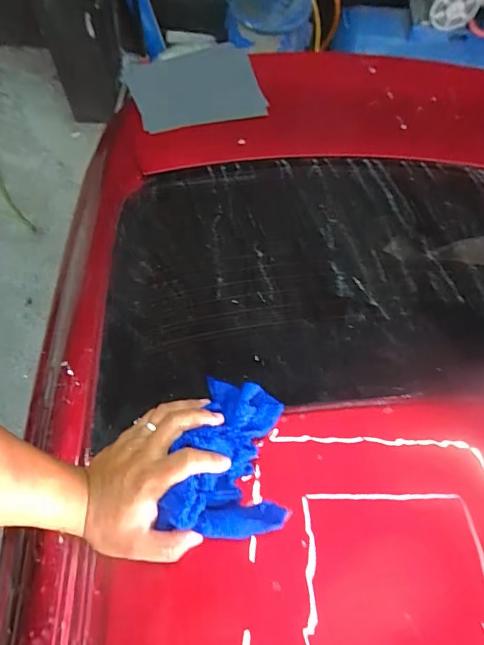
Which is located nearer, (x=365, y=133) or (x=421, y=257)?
(x=421, y=257)

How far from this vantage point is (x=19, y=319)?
80.52 inches

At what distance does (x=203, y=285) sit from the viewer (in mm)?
628

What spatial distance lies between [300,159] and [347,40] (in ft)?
5.61

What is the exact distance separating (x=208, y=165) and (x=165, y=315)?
45.2 centimetres

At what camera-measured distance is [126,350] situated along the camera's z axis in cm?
56.5

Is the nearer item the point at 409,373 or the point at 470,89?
the point at 409,373

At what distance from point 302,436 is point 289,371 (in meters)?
0.08

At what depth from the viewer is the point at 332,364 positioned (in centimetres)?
52.8

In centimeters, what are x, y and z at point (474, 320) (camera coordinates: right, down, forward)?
(31.5, -0.2, 58.2)

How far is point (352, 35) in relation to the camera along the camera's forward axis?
7.121 ft

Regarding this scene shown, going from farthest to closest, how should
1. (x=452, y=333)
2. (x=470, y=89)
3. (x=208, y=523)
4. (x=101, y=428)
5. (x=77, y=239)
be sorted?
(x=470, y=89) → (x=77, y=239) → (x=452, y=333) → (x=101, y=428) → (x=208, y=523)

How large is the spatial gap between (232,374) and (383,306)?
0.777 feet

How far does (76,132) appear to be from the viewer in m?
2.45

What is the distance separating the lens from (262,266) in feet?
2.15

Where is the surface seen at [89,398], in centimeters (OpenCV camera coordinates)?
(-18.6, 9.3, 52.6)

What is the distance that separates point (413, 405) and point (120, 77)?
8.009ft

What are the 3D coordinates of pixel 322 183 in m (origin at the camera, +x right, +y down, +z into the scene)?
(0.171, -0.293, 0.906)

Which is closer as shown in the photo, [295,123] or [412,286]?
[412,286]

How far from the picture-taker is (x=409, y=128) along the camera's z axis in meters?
1.01

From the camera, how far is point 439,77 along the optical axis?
3.493 ft

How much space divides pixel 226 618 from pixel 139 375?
0.42 meters

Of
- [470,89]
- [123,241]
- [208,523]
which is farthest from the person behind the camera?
[470,89]
